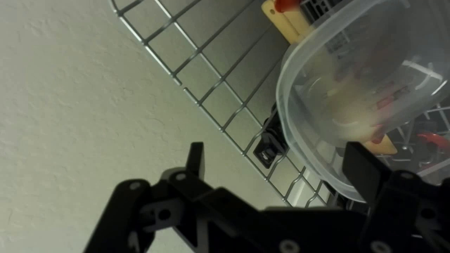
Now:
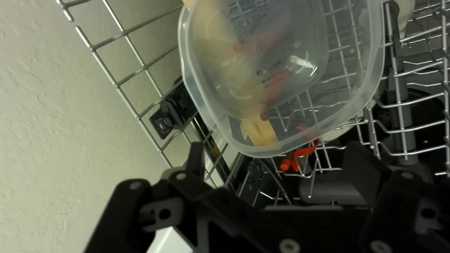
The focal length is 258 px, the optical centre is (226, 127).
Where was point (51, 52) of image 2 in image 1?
[164, 95]
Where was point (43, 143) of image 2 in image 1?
hidden
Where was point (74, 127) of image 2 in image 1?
hidden
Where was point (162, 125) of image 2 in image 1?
[266, 156]
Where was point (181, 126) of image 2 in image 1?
[283, 152]
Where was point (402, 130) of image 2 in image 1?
out of view
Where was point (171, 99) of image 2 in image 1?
[271, 129]
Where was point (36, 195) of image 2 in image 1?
hidden
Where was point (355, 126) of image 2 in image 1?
out of view
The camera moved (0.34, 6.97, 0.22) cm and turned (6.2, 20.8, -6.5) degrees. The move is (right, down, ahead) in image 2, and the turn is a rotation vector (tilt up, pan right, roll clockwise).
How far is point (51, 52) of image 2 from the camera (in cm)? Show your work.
In image 1: (164, 95)
Lens distortion: small
Without the rotation = (164, 95) rotated by (-6.2, -20.8, 6.5) degrees = (55, 106)
Disparity in y = 106 − 52 = 54 px
Pixels from centre = 106 − 127 = -21 px
Depth = (focal length × move down − pixels from centre × move ahead) ÷ disparity = (258 × 6.97 − (-21) × 0.22) ÷ 54 = (1798.26 − (-4.62)) ÷ 54 = 1802.88 ÷ 54 = 33.4 cm
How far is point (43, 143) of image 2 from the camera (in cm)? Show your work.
In image 1: hidden, so can't triangulate
Depth by eye ≈ 31.4 cm
